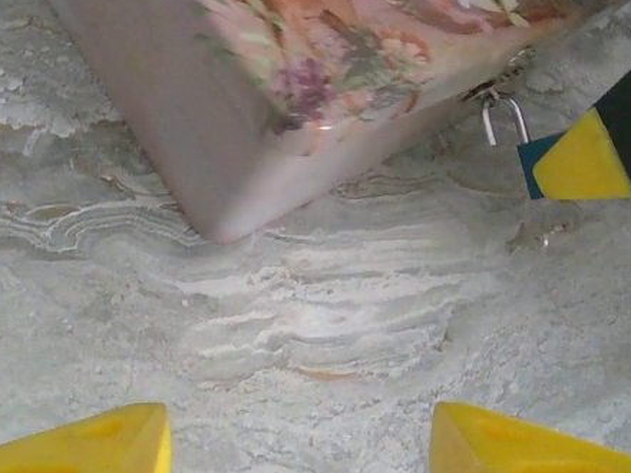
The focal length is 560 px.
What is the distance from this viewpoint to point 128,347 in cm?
19.0

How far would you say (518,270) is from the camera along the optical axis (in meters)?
0.28

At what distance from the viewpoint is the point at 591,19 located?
0.26 m

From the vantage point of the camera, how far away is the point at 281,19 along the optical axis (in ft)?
0.53

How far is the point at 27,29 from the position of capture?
0.725ft

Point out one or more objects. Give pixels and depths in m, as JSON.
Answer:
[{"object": "shackle", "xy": [501, 119], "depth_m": 0.327}, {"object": "box", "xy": [299, 7], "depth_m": 0.167}]

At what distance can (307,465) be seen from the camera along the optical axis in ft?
0.66

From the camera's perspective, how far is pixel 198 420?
191mm

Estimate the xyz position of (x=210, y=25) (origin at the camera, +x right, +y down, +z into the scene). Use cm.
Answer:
(-2.9, -5.8, 15.0)

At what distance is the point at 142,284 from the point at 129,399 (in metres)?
0.04

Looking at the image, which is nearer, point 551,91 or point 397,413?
point 397,413

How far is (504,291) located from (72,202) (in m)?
0.20

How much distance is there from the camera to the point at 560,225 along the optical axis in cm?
31.0

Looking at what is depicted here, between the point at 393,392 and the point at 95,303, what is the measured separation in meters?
0.12

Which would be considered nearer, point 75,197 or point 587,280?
point 75,197

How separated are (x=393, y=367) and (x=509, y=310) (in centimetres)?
7.4

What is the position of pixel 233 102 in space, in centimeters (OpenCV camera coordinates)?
(-2.3, -3.8, 15.7)

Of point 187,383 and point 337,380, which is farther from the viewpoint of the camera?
point 337,380
